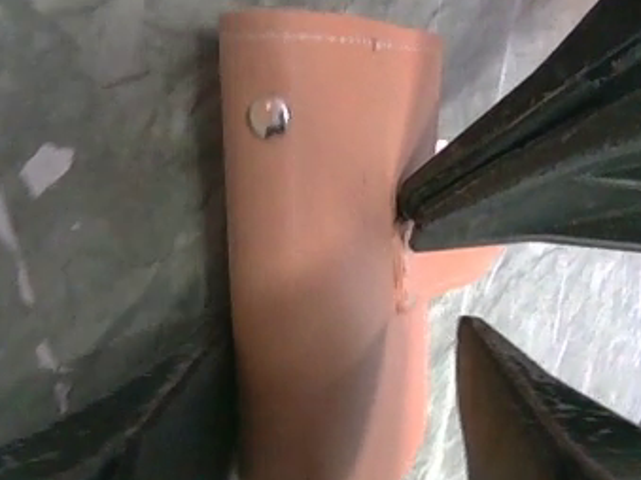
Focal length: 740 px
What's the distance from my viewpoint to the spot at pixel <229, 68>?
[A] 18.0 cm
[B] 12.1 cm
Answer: [B]
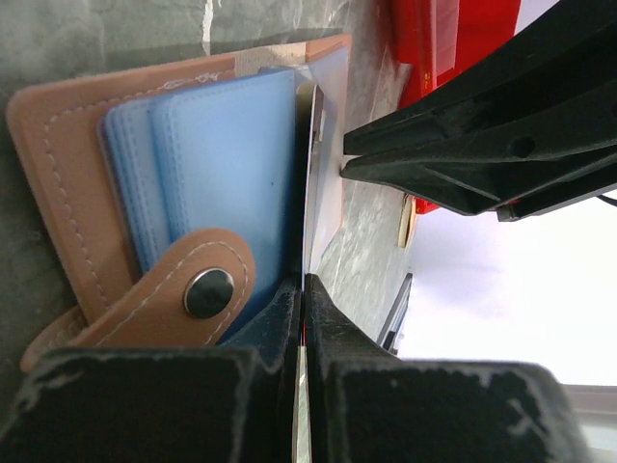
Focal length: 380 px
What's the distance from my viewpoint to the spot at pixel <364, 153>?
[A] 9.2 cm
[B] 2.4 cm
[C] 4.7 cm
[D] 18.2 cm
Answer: [D]
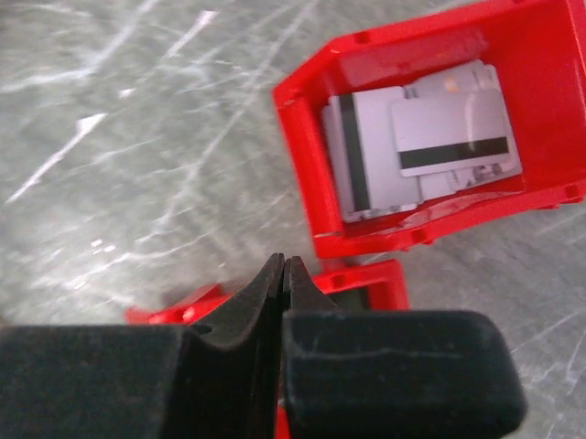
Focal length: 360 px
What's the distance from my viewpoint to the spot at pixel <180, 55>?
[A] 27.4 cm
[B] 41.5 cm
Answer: [A]
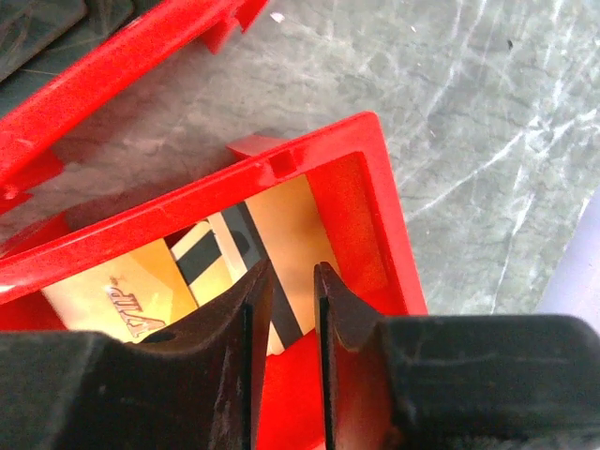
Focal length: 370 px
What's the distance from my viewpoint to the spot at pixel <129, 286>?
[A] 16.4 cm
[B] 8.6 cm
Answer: [A]
